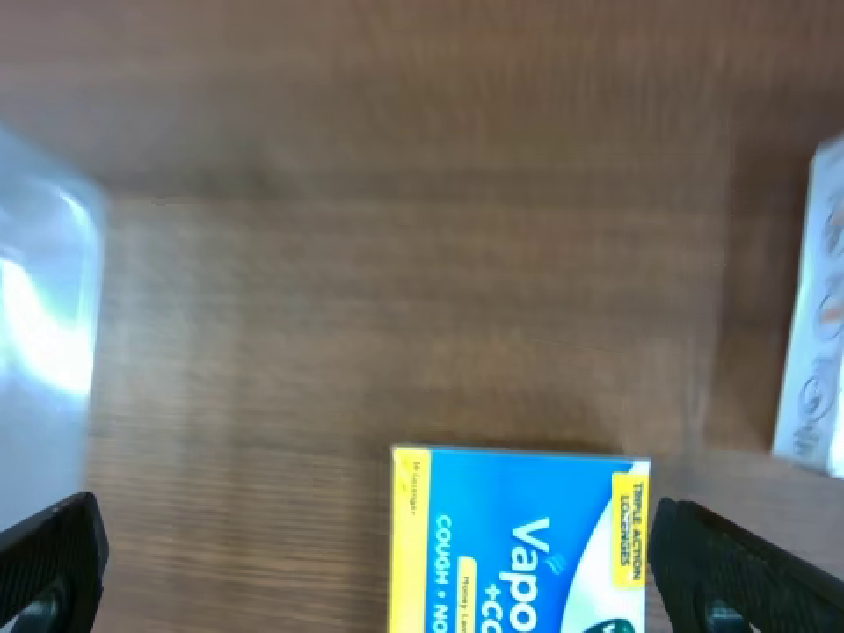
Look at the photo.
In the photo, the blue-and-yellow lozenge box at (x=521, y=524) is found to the right of the gripper.
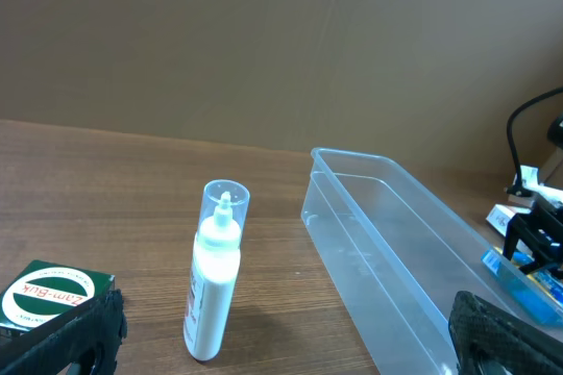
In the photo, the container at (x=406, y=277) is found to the right of the gripper.
